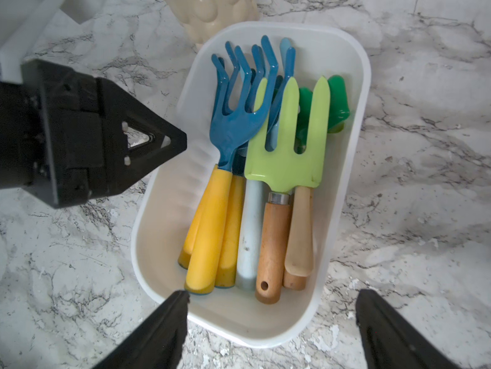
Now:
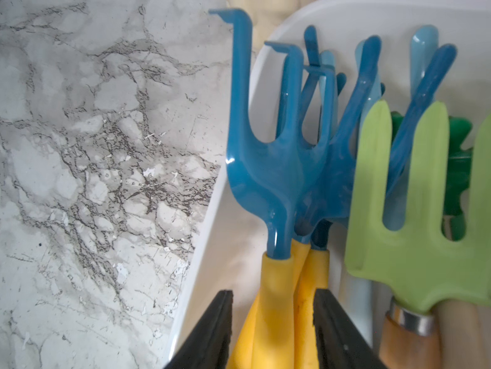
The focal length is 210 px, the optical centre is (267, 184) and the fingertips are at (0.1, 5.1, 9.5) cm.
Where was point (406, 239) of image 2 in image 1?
[276, 156]
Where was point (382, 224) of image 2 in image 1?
[264, 149]
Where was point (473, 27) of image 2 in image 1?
[305, 37]
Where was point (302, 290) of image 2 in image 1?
[230, 196]
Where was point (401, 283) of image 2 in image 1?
[271, 177]
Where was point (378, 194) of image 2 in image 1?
[263, 132]
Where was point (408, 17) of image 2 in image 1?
[277, 34]
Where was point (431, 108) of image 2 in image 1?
[289, 82]
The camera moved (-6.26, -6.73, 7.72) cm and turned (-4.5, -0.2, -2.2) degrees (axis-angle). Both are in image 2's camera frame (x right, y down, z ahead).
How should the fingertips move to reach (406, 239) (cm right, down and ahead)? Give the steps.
In image 1: (276, 156)
Lens distortion: small
Corrected for the turn = (276, 156) rotated by (4.5, 0.2, 2.2) degrees = (278, 139)
Parallax in x = 278 - 406 = -128 px
Pixels from centre = 278 - 267 = 11 px
Depth = (focal length × move right - pixels from centre × move ahead) / parallax = (210 × (-6.26) - 11 × 7.72) / (-128) = (-1314.6 - 84.92) / (-128) = -1399.52 / (-128) = 10.9 cm
Right of the camera ≈ 7.2 cm
Down from the camera ≈ 2.7 cm
From the fingertips = (right, down, depth) - fingertips = (7.2, 2.7, 10.9) - (0.1, 5.1, 9.5) = (7.1, -2.4, 1.4) cm
If I closed now, would that point be between the fingertips? no
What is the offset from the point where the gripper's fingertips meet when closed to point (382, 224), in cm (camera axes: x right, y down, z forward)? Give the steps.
In image 1: (264, 149)
Lens distortion: small
Corrected for the turn = (264, 149) rotated by (4.5, 0.2, 2.2) degrees = (266, 132)
Parallax in x = 266 - 382 = -116 px
Pixels from centre = 266 - 267 = -1 px
Depth = (focal length × move right - pixels from centre × move ahead) / parallax = (210 × (-6.26) - (-1) × 7.72) / (-116) = (-1314.6 - (-7.72)) / (-116) = -1306.88 / (-116) = 11.3 cm
Right of the camera = (x - centre x) × depth / focal length = (382 - 267) × 11.3 / 210 = 6.2 cm
Down from the camera = (y - centre y) × depth / focal length = (224 - 184) × 11.3 / 210 = 2.2 cm
From the fingertips = (right, down, depth) - fingertips = (6.2, 2.2, 11.3) - (0.1, 5.1, 9.5) = (6.1, -2.9, 1.8) cm
If I closed now, would that point be between the fingertips? no
